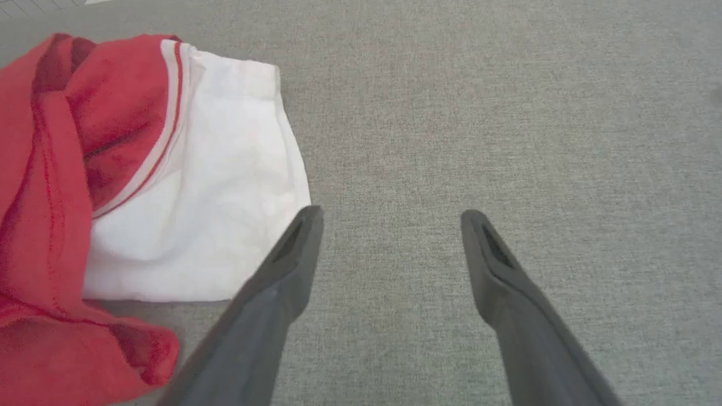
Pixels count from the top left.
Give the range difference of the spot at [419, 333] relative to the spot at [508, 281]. It's 3 inches deeper.
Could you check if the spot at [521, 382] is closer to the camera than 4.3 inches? yes
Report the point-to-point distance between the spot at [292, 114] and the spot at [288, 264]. Roughly 6 inches.
